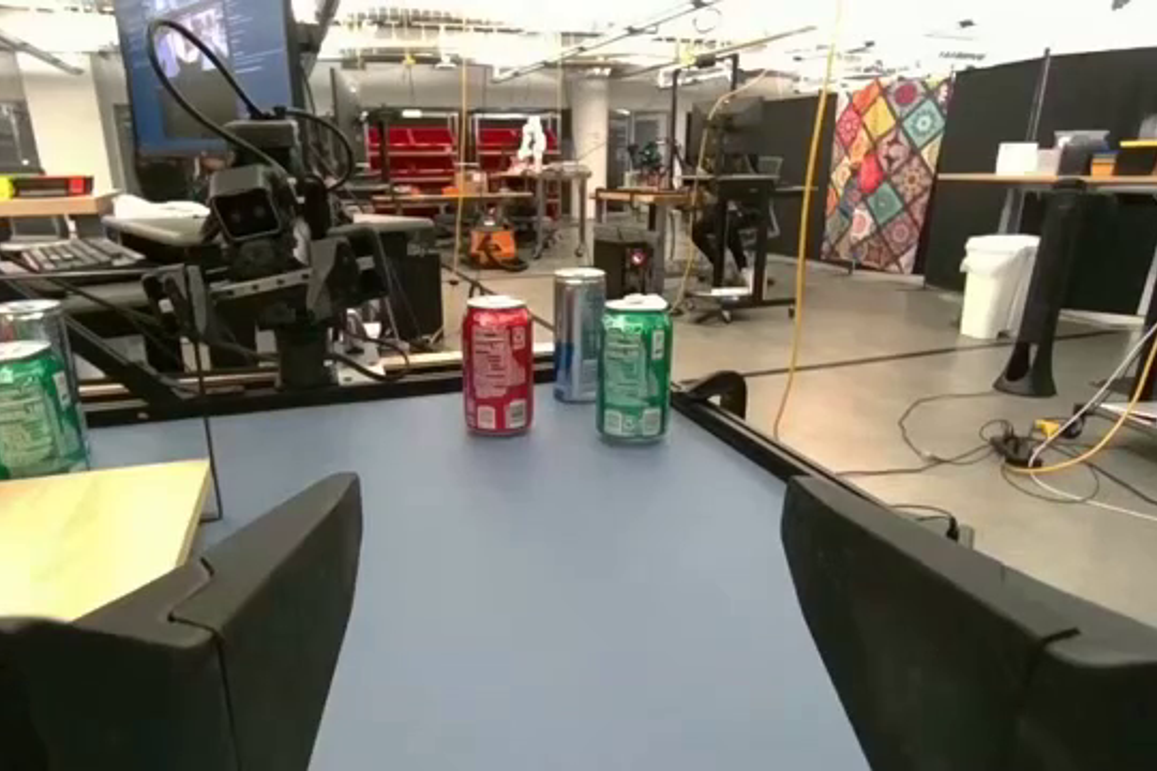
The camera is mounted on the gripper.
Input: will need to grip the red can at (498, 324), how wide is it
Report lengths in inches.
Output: About 2.5 in
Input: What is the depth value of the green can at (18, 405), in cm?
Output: About 46.9 cm
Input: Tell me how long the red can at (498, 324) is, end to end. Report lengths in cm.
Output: About 12.8 cm
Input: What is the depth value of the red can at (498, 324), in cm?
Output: About 62.4 cm
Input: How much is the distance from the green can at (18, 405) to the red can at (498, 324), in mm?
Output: About 365 mm
